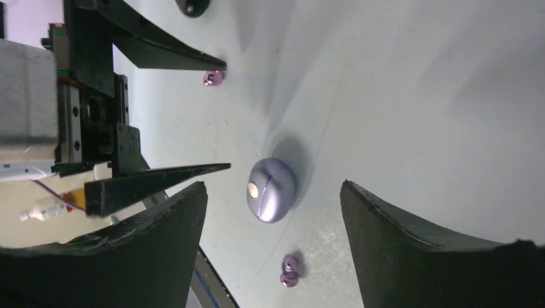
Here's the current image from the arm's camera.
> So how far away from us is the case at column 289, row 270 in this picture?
~281 mm
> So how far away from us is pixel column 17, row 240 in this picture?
~960 mm
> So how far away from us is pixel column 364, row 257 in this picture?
~112 mm
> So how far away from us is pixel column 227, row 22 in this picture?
~263 mm
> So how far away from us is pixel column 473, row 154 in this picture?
~145 mm
